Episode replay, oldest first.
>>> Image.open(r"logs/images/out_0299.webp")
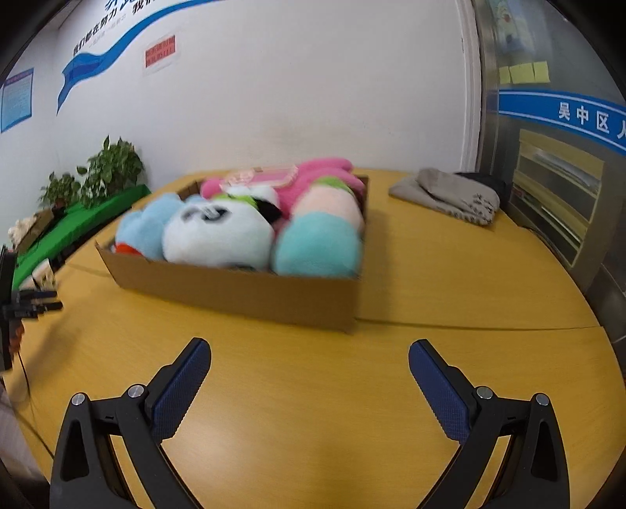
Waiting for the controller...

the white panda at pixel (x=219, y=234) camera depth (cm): 25
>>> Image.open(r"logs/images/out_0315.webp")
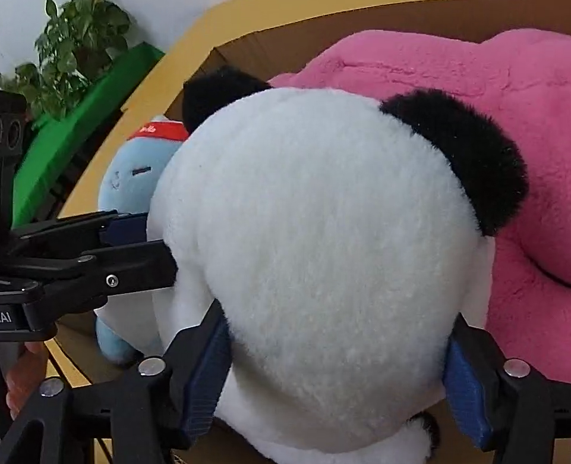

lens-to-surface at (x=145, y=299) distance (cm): 19
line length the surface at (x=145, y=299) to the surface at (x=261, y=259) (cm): 11
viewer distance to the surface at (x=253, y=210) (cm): 11
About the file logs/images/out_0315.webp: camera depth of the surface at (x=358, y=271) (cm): 10
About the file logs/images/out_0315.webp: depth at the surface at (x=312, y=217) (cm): 11
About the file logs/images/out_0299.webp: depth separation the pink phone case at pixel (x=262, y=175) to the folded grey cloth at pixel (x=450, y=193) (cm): 12
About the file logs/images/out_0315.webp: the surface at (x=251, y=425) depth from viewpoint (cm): 14
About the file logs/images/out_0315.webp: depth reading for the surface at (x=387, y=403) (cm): 11
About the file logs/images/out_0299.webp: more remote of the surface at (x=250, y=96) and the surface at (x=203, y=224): surface at (x=250, y=96)
